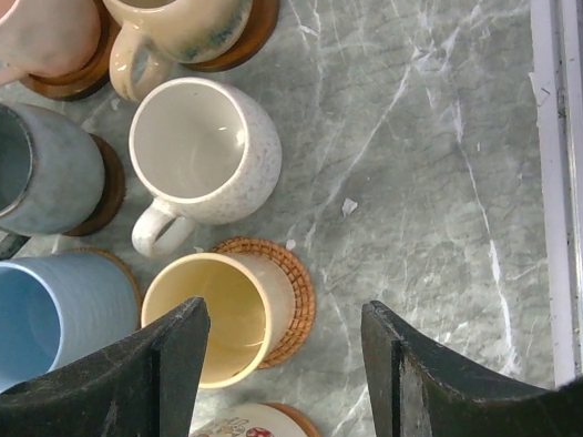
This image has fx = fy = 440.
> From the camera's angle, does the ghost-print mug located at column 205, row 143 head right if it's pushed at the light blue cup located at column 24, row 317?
no
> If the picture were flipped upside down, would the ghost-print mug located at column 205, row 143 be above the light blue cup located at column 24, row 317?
no
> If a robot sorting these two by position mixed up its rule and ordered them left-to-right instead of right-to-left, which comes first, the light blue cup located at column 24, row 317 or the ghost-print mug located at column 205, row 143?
the light blue cup
